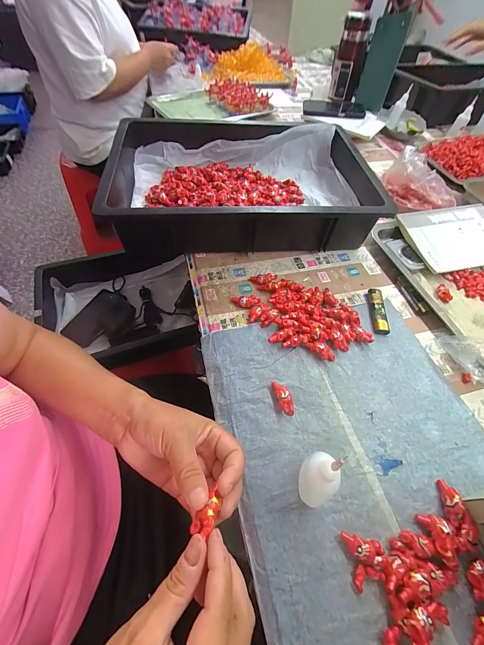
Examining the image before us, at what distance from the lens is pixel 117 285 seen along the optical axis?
762 millimetres

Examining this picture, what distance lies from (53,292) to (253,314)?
594mm

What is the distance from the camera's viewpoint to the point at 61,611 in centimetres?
27.2

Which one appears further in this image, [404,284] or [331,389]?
[404,284]

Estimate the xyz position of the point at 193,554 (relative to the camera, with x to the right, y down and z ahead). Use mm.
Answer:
(-34, 160, 192)

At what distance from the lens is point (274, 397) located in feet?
1.111

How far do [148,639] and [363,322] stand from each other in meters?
0.389

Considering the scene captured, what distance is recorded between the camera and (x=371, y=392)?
352mm

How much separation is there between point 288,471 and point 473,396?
26.3cm

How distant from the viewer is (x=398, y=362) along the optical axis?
37.8cm

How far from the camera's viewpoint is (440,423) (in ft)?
1.093

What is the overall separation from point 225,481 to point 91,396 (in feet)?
0.536

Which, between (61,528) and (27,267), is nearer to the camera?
(61,528)

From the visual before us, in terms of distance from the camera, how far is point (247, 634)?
17.5cm

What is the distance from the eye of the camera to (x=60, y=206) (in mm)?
1786

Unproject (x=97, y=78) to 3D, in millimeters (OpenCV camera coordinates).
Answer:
(-465, -785, 895)

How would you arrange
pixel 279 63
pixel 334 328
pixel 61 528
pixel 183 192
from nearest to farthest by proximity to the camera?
pixel 61 528 < pixel 334 328 < pixel 183 192 < pixel 279 63

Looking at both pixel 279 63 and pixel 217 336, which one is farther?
pixel 279 63

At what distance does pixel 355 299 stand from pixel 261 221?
192 mm

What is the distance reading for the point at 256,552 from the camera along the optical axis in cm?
26.0

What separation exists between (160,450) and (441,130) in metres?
1.038

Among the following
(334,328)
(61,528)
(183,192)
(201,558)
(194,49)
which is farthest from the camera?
(194,49)

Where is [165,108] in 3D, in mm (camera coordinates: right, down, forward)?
(-259, -723, 940)
